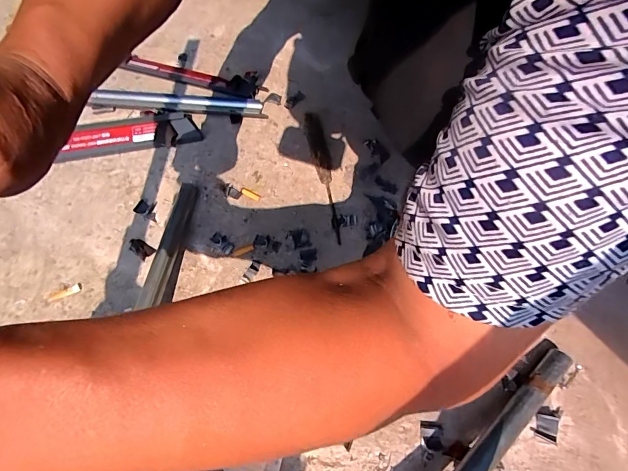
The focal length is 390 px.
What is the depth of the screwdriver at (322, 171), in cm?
58.1
